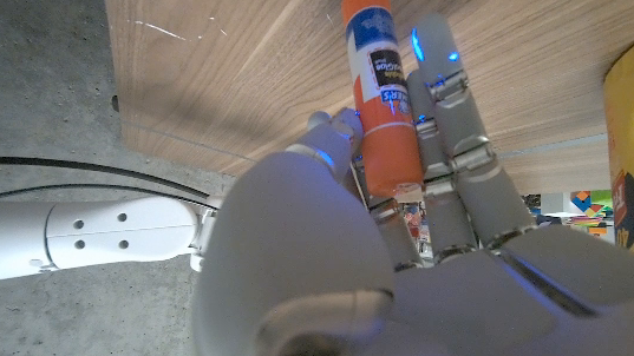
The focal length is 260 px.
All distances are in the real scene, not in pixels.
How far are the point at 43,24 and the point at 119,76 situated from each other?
1.600 ft

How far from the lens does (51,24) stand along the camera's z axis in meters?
0.639

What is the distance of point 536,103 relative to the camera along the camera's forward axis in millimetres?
253

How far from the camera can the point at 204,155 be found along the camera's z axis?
0.625 metres

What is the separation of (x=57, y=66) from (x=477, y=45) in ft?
2.690

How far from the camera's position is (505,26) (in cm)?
18.3

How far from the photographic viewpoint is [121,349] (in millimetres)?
614

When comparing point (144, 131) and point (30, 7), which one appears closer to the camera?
point (144, 131)

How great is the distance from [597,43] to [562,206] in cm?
63.9

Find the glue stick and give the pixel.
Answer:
[379,94]

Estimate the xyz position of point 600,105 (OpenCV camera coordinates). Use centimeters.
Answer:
(27.5, -6.5, 24.1)

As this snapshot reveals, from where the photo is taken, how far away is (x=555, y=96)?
0.239 metres

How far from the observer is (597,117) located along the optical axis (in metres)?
0.258

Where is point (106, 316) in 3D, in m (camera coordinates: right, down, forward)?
(-0.476, 0.293, 0.609)

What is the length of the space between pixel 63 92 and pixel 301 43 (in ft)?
2.216

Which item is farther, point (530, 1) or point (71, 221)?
point (71, 221)

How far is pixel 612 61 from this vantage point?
0.193 metres

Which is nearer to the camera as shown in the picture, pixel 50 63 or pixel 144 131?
pixel 144 131
